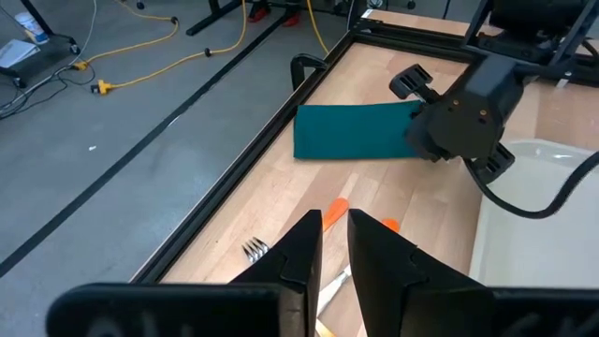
[request] Find the depth of the spot at pixel column 243, row 253. Tell me briefly.
[reply] The camera is 396 millimeters from the spot at pixel column 243, row 253.
[request] Find the depth of the spot at pixel column 550, row 60. Tell me briefly.
[reply] The camera is 250 millimeters from the spot at pixel column 550, row 60.
[request] Find the depth of the spot at pixel column 275, row 135. Tell me briefly.
[reply] The camera is 528 millimeters from the spot at pixel column 275, row 135.
[request] Find the depth of the spot at pixel column 228, row 256. Tell me briefly.
[reply] The camera is 395 millimeters from the spot at pixel column 228, row 256.
[request] Find the depth of the spot at pixel column 260, row 169. Tell me briefly.
[reply] The camera is 486 millimeters from the spot at pixel column 260, row 169.
[request] Find the depth of the spot at pixel column 170, row 89. Tell me briefly.
[reply] The camera is 2234 millimeters from the spot at pixel column 170, row 89.
[request] I need the actual distance from the spot at pixel column 550, row 60 to the spot at pixel column 260, row 169, not the on-screen one. Tell me briefly.
[reply] About 373 millimeters apart.
